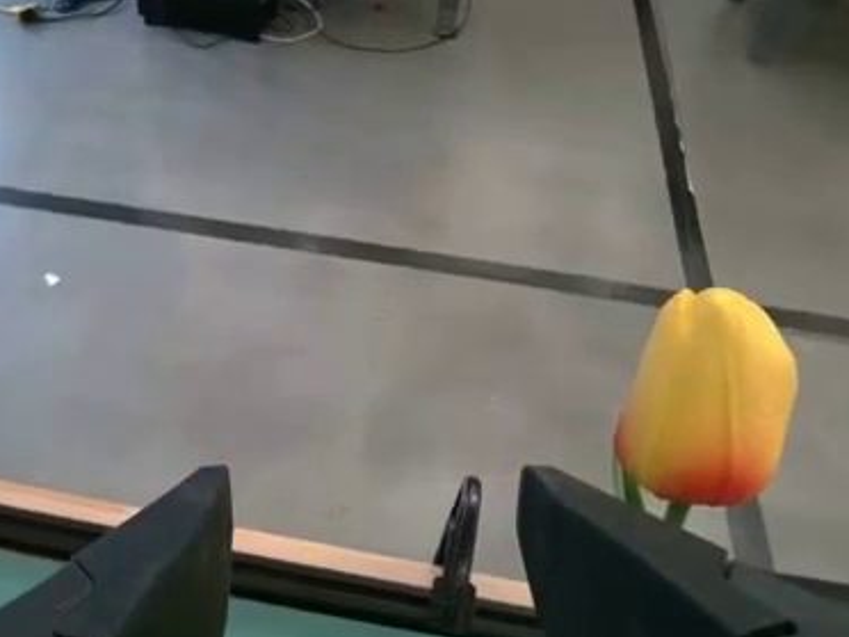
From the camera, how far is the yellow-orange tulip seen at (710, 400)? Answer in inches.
It's about 5.8 in away.
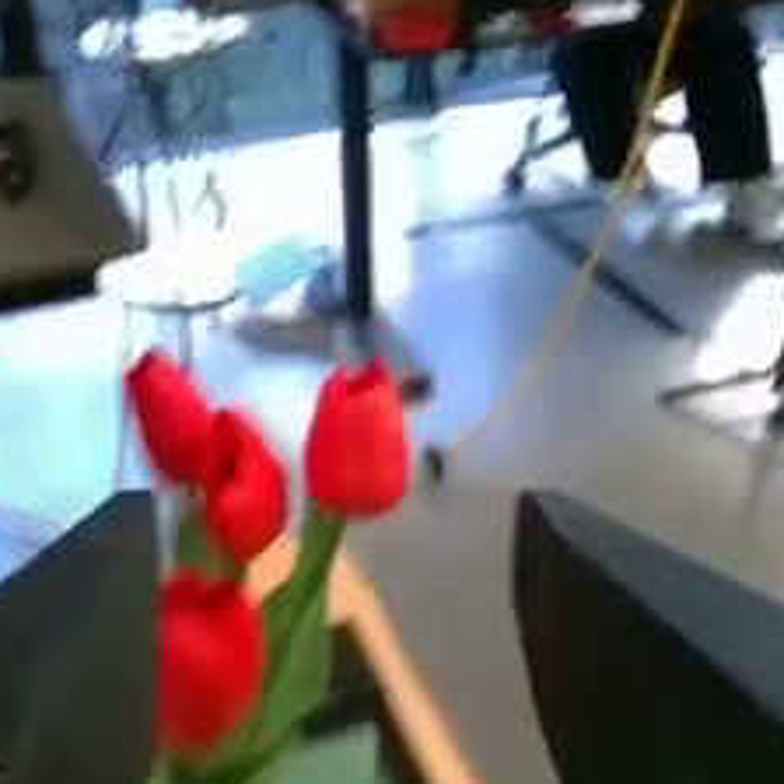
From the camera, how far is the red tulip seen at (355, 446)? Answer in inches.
It's about 13.2 in away.
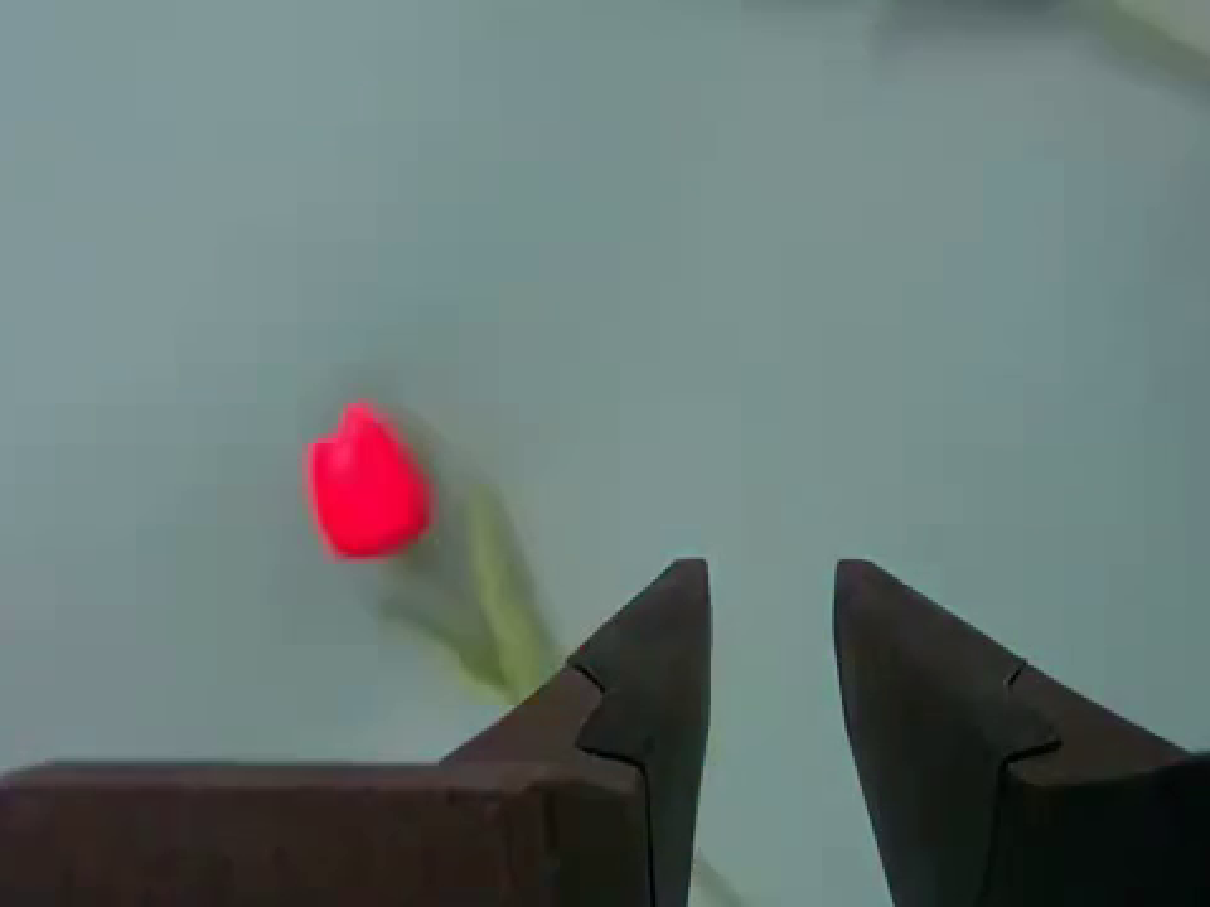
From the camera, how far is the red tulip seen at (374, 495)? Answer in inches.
It's about 9.9 in away.
